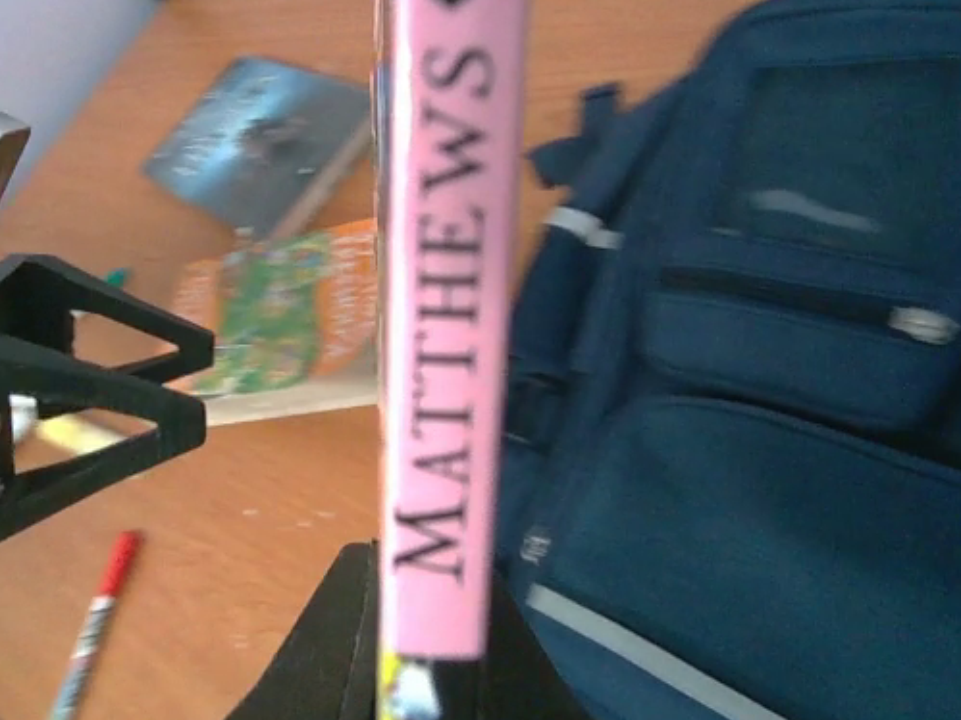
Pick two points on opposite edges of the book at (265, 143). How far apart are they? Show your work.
True size ≈ 15.0 cm
Endpoints: (210, 213), (321, 73)
Size in the image = √((321 - 210)² + (213 - 73)²) = 179 px
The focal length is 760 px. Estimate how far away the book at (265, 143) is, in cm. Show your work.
Distance = focal length · true size / size in the image = 760 · 15.0 / 179 = 63.7 cm
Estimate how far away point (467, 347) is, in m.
0.050
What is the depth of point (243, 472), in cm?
47.7
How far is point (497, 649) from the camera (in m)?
0.065
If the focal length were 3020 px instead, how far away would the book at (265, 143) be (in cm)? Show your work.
Distance = focal length · true size / size in the image = 3020 · 15.0 / 179 = 253.1 cm
